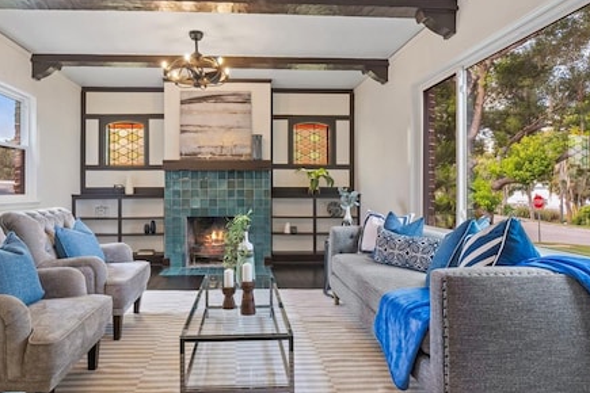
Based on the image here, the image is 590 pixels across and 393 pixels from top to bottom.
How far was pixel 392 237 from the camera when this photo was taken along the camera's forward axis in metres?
3.81

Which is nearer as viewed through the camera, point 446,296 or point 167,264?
point 446,296

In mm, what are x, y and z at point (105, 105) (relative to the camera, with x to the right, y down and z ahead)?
(-2965, -1427, 6659)

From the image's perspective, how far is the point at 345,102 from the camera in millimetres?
7157

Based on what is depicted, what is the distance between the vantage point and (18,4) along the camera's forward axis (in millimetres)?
3407

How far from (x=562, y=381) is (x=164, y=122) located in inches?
221

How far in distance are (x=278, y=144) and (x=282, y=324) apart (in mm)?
4716

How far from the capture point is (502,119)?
11.6 feet

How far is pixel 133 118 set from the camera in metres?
6.71

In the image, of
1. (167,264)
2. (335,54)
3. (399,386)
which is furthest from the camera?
(167,264)

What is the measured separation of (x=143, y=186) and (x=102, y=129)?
1.09 meters

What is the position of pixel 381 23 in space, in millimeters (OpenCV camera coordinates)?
(829, -1680, 4371)

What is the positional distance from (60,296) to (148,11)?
247cm

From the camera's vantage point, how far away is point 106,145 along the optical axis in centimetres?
669

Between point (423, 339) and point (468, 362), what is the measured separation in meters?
0.28

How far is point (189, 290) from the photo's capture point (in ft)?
15.7

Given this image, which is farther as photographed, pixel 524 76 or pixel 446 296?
pixel 524 76

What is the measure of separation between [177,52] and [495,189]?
362 cm

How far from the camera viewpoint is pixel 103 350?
293 centimetres

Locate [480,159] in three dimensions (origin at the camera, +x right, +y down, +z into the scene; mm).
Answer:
(1518, -311, 3824)

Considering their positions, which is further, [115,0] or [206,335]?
[115,0]

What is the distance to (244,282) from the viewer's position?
2.94 m

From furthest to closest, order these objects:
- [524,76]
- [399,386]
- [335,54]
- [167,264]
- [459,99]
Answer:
[167,264], [335,54], [459,99], [524,76], [399,386]
